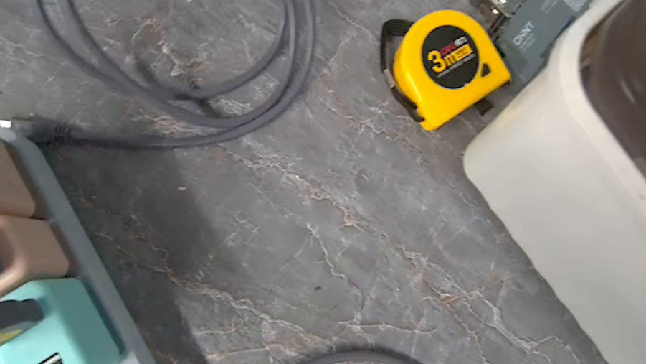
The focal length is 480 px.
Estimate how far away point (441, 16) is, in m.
0.27
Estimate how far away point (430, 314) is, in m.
0.27
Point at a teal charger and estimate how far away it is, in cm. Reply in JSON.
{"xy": [61, 355], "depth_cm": 17.6}
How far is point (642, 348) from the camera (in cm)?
22.0
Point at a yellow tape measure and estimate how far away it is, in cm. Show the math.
Pixel: (448, 70)
Opposite edges: (415, 22), (468, 108)
Size in the image = √((468 - 415)² + (108 - 22)²) = 101 px
Actual size ≈ 5.3 cm
Distance = focal length × actual size / size in the image = 480 × 5.3 / 101 = 25.2 cm
